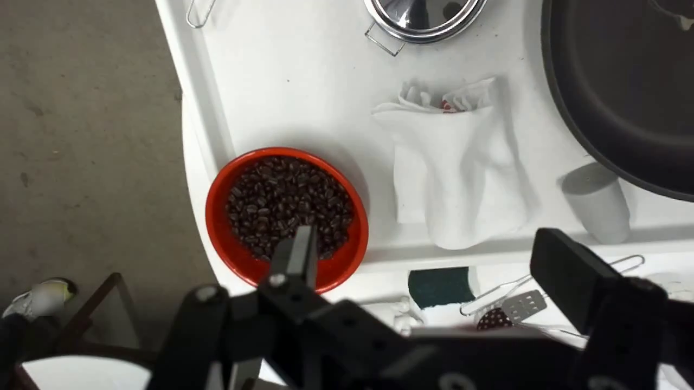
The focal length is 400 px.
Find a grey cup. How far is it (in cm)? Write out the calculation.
Pixel: (599, 203)
Edges: (579, 167), (622, 242)
Span in the image = √((622 − 579)² + (242 − 167)²) = 86 px
Real span ≈ 7.9 cm
Distance = focal length × real span ÷ span in the image = 400 × 7.9 ÷ 86 = 36.7 cm
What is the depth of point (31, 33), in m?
1.18
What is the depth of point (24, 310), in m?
1.44
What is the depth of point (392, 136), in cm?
39.2
